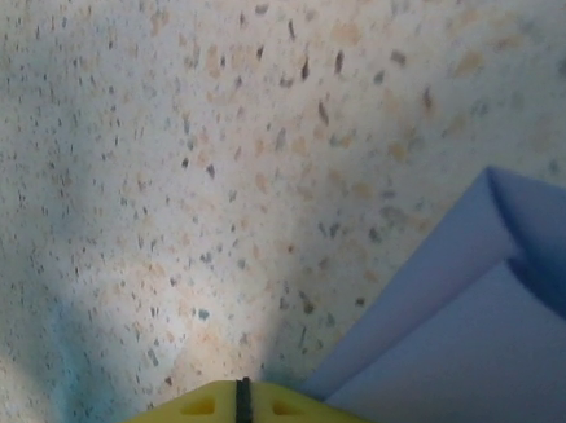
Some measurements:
Camera-to-spot at [106, 137] range? (Unit: cm)
Answer: 12.6 centimetres.
Work out how far the spot at [34, 1] is from the spot at [558, 259]. (Unit: cm)
Answer: 15.2 centimetres.
What distance is there between the spot at [317, 249] and the spot at [132, 30]? (Unit: cm)
Answer: 6.7 centimetres.
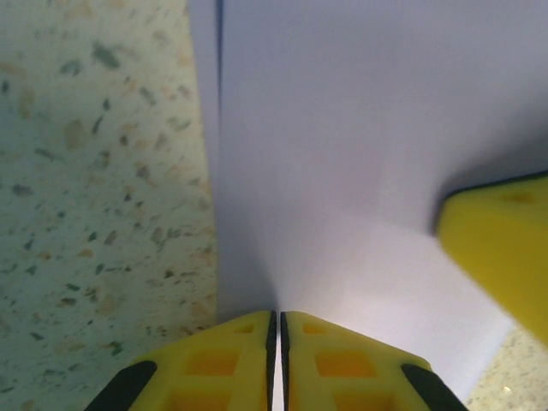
Camera-to-spot at [14, 74] range? (Unit: cm)
Answer: 5.4 centimetres.
Work out how far the spot at [14, 74] is from the spot at [446, 339]. (Unit: cm)
Answer: 17.0 centimetres.
What distance is there between the spot at [73, 239] and the spot at [483, 38]? (Unit: cm)
Answer: 11.7 centimetres.
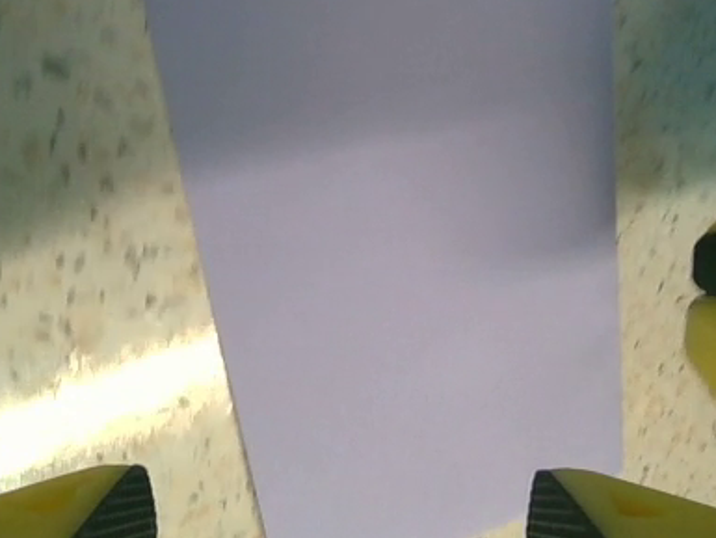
Camera-to-spot at [356, 12] range? (Unit: cm)
Answer: 13.8 centimetres.
Work out how far the spot at [49, 133] is from the spot at [92, 23]. (Unit: cm)
Answer: 2.0 centimetres.
What distance is there between the spot at [426, 6] and the spot at [532, 181]? (Unit: cm)
Answer: 4.9 centimetres.
